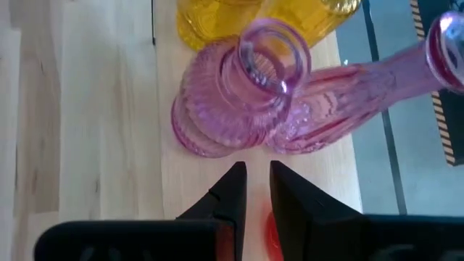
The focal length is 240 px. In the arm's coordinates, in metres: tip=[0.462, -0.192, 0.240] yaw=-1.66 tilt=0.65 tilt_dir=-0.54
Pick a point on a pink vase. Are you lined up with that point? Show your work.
Pink vase: pixel (350, 91)
Going straight down, the gripper lands at: (213, 175)
Error right in the picture ≈ 0.062 m
Error up in the picture ≈ 0.048 m
Picture right, in the arm's axes = (cos(yaw), sin(yaw)) = (cos(-1.66), sin(-1.66)) = (-0.089, -0.996)
Picture up, in the arm's axes = (-sin(yaw), cos(yaw)) = (0.996, -0.089)
Move = error right × picture right + error up × picture up = 0.062 × (-0.089, -0.996) + 0.048 × (0.996, -0.089) = (0.042, -0.066) m
Target = tip + move = (0.462, -0.192) + (0.042, -0.066) = (0.504, -0.258) m
Distance to move = √(0.042² + (-0.066)²) = 0.078 m
Lined up (within 0.02 m)? 0.078 ≥ 0.02, so no
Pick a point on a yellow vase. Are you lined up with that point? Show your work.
Yellow vase: pixel (212, 19)
Going straight down, the gripper lands at: (213, 175)
Error right in the picture ≈ -0.017 m
Error up in the picture ≈ 0.108 m
Picture right, in the arm's axes = (cos(yaw), sin(yaw)) = (cos(-1.66), sin(-1.66)) = (-0.089, -0.996)
Picture up, in the arm's axes = (-sin(yaw), cos(yaw)) = (0.996, -0.089)
Move = error right × picture right + error up × picture up = -0.017 × (-0.089, -0.996) + 0.108 × (0.996, -0.089) = (0.109, 0.007) m
Target = tip + move = (0.462, -0.192) + (0.109, 0.007) = (0.571, -0.185) m
Distance to move = √(0.109² + 0.007²) = 0.109 m
Lined up (within 0.02 m)? 0.109 ≥ 0.02, so no
